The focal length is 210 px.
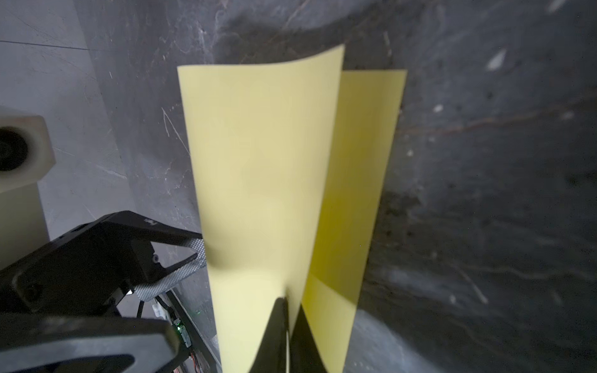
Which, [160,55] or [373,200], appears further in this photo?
[160,55]

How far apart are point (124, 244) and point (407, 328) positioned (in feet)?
0.574

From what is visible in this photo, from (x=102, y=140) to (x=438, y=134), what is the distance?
645 millimetres

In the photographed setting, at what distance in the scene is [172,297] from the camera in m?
0.430

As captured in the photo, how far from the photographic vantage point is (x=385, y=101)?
6.4cm

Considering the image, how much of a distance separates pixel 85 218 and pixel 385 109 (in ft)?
2.225

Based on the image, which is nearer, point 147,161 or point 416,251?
point 416,251

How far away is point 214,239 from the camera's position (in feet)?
0.404

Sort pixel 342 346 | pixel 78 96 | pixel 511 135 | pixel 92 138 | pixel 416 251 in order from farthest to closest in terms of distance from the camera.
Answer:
pixel 92 138
pixel 78 96
pixel 342 346
pixel 416 251
pixel 511 135

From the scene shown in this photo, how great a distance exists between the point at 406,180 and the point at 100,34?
411 mm

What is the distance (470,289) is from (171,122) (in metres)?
0.215

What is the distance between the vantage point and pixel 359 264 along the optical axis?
0.285 ft

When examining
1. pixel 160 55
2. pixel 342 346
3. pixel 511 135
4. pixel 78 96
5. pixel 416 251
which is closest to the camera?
pixel 511 135

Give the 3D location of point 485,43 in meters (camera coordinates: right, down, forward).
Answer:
(0.041, -0.029, 0.048)

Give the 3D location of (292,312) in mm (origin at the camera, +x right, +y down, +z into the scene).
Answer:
(-2, 45, 82)

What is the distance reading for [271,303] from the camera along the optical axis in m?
0.111

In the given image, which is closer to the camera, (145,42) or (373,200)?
(373,200)

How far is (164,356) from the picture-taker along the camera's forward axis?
3.36 inches

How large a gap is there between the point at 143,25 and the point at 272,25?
15.9 cm

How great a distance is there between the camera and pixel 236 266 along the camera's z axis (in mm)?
119

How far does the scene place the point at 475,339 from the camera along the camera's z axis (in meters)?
0.067

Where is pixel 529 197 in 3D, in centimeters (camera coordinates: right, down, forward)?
(5.2, 0.2, 5.1)

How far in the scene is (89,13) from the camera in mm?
284
